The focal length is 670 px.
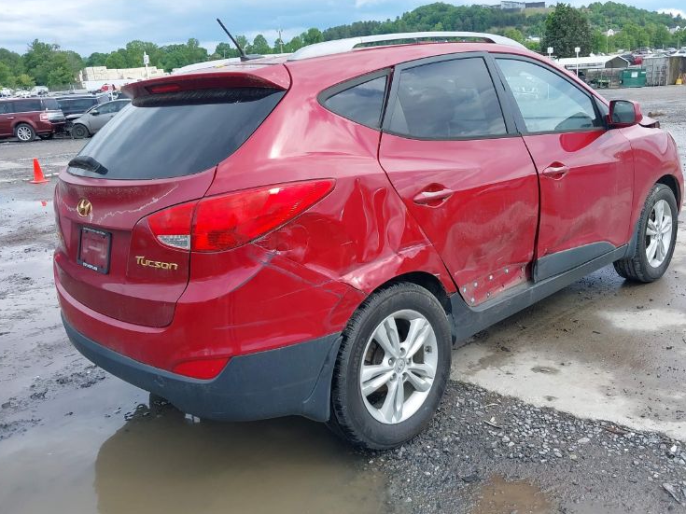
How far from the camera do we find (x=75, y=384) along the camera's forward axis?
160 inches

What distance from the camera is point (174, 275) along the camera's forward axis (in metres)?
2.61

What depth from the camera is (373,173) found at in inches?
114

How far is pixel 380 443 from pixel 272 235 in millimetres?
1115

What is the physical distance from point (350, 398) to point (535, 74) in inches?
94.7

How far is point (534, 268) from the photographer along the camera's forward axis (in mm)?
3829

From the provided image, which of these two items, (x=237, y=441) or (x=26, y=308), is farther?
(x=26, y=308)

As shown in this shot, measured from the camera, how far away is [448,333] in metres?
3.26

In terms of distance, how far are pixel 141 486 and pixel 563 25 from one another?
272ft

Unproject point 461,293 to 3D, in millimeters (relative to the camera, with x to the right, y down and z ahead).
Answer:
(598, 183, 3381)

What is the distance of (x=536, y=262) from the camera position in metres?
3.83

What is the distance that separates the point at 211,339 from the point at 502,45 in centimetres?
254

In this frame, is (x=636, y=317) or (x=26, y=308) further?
(x=26, y=308)

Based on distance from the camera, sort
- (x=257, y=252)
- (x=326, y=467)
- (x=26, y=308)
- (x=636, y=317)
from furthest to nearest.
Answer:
(x=26, y=308), (x=636, y=317), (x=326, y=467), (x=257, y=252)

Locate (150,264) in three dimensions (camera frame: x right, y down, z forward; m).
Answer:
(-0.76, 0.03, 2.66)

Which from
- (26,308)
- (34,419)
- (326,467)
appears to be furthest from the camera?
(26,308)

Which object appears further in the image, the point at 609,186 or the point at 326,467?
the point at 609,186

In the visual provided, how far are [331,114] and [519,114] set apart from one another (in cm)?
137

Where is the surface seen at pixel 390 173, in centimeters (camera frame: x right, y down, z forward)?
(21, -37, 296)

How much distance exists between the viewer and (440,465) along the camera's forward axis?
3.02m

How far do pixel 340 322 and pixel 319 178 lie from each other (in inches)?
23.5

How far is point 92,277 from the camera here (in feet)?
9.76

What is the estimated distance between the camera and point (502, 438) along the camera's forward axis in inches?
125
